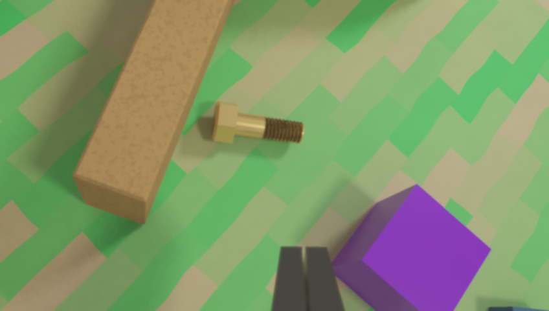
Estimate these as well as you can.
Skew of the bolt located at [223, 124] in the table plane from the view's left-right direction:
4°
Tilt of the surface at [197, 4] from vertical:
90°
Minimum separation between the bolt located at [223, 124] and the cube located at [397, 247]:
0.034 meters
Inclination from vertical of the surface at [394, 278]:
90°
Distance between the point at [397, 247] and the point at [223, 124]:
0.066 meters
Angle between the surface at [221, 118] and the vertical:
88°
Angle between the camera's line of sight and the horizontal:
69°
